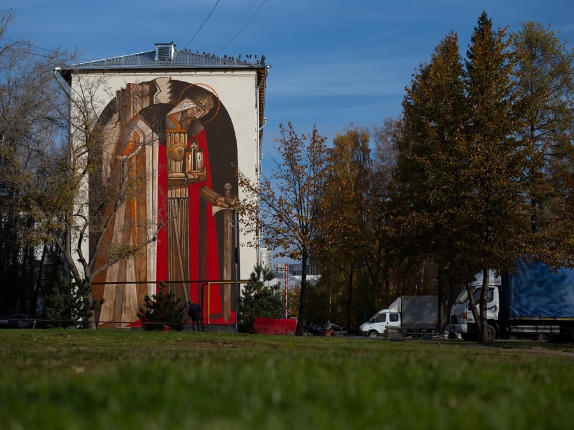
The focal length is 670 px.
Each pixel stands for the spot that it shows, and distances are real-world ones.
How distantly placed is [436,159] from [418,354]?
52.8 feet

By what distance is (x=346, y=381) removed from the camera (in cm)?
548

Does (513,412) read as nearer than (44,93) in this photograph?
Yes

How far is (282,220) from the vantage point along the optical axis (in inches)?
1193

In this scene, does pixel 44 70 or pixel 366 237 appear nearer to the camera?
pixel 366 237

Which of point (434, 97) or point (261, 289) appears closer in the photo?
point (434, 97)

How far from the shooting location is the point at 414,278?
6519 cm

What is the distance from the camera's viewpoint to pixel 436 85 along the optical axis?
29578mm

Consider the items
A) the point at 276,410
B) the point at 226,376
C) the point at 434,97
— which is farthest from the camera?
the point at 434,97

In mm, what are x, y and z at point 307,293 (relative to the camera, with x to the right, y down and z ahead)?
(2276, 8682, 73125)

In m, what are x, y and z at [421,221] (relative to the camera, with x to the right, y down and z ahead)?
(5.42, 0.26, 26.75)

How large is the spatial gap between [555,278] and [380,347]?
19341 mm

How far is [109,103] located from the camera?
4088 cm

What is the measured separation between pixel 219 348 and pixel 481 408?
32.9 feet

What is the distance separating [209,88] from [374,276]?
87.1ft

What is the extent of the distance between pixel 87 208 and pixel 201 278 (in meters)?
10.1

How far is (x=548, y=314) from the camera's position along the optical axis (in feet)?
113

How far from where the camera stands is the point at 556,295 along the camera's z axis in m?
34.5

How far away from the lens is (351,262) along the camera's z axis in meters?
61.7

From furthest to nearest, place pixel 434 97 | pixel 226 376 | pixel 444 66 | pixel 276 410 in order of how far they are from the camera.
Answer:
pixel 444 66 > pixel 434 97 > pixel 226 376 > pixel 276 410

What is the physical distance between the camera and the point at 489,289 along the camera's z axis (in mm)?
36281

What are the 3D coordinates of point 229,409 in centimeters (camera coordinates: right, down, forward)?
(-36, 122, 416)

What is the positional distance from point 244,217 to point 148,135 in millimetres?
8856
